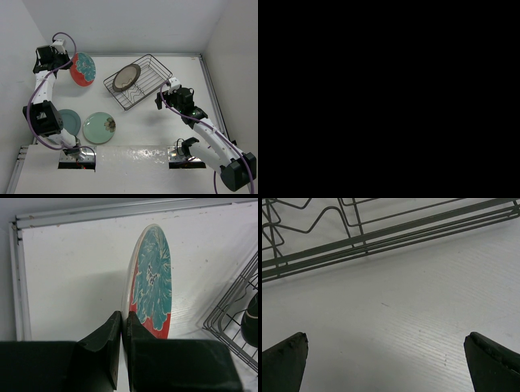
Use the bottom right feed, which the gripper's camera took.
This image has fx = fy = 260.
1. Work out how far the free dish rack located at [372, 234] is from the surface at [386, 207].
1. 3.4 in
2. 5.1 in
2.
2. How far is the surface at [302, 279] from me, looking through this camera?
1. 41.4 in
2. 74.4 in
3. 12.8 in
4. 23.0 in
3.
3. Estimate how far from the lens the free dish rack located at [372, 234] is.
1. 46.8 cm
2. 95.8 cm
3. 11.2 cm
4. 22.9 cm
4.
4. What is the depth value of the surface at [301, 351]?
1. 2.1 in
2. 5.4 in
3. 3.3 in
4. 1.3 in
2.
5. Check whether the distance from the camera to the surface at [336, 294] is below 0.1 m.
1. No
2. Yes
1.
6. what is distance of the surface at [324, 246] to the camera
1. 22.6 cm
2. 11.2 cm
1.
